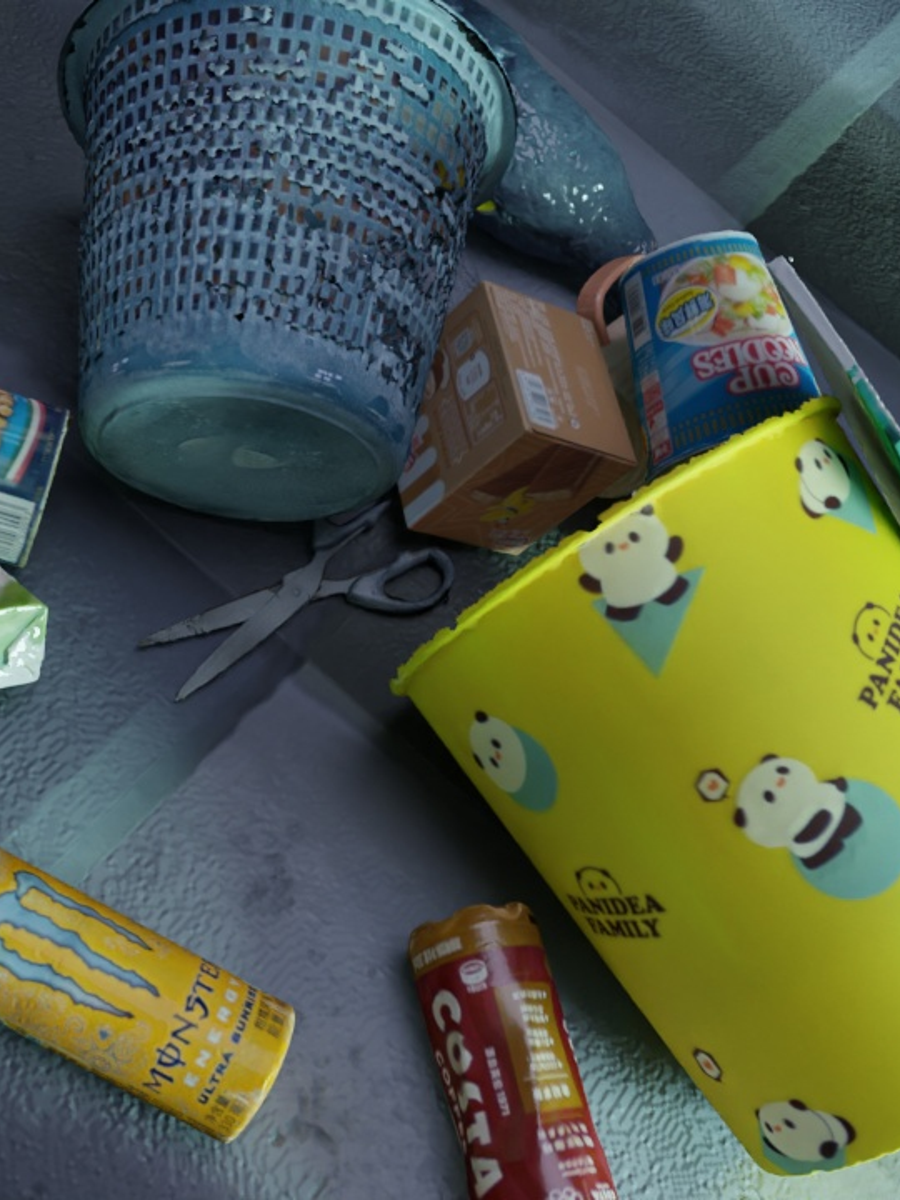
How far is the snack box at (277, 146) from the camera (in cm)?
89.1
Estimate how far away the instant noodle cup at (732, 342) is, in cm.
75.7
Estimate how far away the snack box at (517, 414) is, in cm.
77.9
